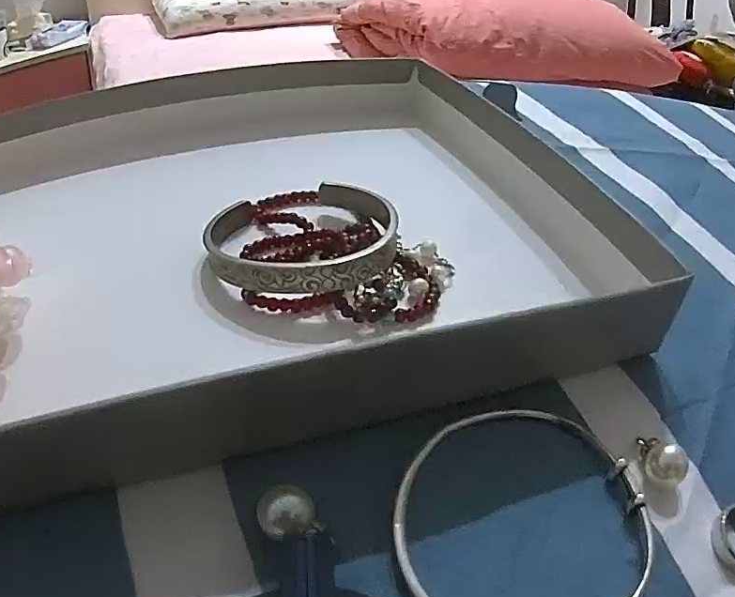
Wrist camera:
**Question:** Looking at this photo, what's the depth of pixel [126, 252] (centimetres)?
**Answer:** 20.3 cm

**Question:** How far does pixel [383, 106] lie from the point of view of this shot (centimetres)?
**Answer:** 30.5 cm

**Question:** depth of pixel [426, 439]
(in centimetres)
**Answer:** 14.9 cm

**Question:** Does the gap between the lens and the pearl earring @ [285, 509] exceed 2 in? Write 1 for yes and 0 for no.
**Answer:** 1

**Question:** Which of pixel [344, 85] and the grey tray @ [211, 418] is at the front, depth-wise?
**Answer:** the grey tray @ [211, 418]

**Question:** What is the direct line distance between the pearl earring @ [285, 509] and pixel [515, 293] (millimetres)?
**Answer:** 116 mm

